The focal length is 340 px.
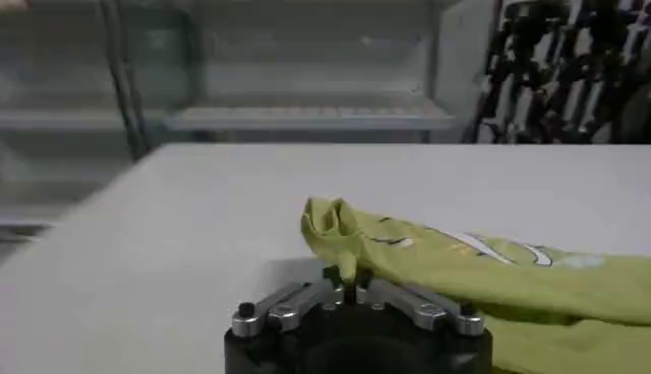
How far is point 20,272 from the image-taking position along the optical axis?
11.58 inches

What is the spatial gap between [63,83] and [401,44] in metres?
1.133

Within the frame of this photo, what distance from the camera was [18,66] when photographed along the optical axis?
0.968 metres

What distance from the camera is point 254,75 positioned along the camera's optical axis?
132.9cm

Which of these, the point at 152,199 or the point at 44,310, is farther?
the point at 152,199

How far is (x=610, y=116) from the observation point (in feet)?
4.119

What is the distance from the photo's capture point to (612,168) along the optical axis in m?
0.511

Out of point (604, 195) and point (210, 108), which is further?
point (210, 108)

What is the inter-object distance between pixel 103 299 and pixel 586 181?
23.26 inches

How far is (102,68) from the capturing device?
3.030ft

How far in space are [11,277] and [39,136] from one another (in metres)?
0.948

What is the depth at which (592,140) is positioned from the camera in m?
1.332

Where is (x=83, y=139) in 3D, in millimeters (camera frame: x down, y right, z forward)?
(-152, -716, 983)

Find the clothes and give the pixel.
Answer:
(478, 266)

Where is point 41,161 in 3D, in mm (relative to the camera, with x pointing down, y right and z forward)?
(-92, -869, 1013)

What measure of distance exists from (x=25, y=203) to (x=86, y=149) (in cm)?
23.9

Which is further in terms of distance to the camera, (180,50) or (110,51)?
(180,50)

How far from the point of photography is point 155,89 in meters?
1.011
